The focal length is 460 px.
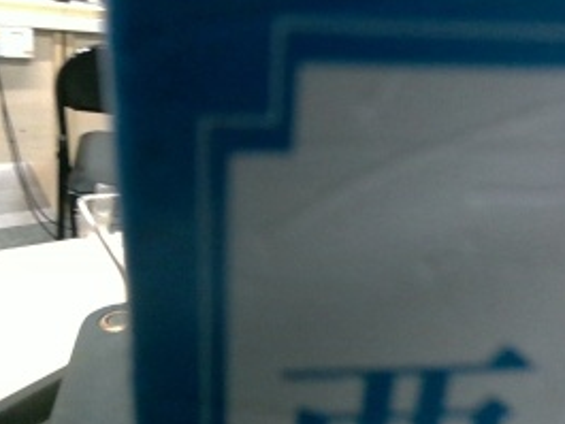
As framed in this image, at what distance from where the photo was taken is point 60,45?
1.324m

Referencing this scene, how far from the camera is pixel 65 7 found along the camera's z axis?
1281mm

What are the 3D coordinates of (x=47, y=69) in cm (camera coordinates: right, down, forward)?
(-70.1, -42.8, 131.7)

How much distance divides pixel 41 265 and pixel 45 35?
43.94 inches

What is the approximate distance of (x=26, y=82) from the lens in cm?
129.4

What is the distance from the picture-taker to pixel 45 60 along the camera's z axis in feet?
4.292

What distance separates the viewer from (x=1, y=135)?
4.320 feet

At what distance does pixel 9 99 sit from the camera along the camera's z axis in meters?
1.287

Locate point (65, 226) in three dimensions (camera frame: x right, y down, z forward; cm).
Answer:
(-55.0, 3.8, 111.8)

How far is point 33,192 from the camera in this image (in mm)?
1479

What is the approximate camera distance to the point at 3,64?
4.058 feet

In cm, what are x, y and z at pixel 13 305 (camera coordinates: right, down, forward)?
(-24.1, 8.4, 39.0)

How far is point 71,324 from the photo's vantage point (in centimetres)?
38.8
